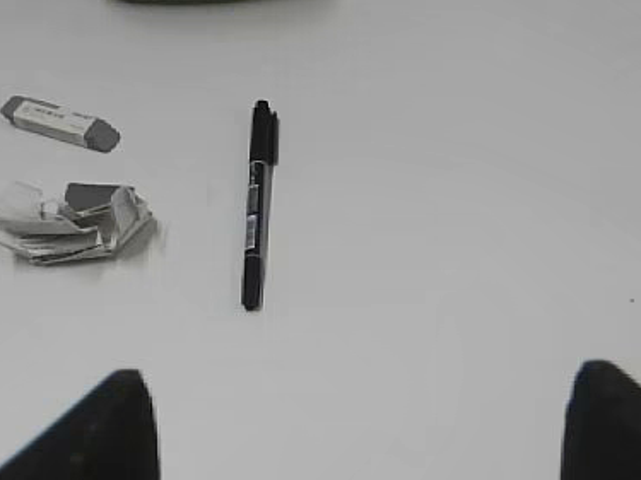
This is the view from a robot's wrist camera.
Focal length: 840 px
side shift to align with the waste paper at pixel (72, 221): 132 millimeters left
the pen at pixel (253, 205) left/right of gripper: left
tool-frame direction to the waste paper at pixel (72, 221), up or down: down
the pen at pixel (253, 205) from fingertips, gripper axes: 52 millimeters left, 79 millimeters down, 301 millimeters forward
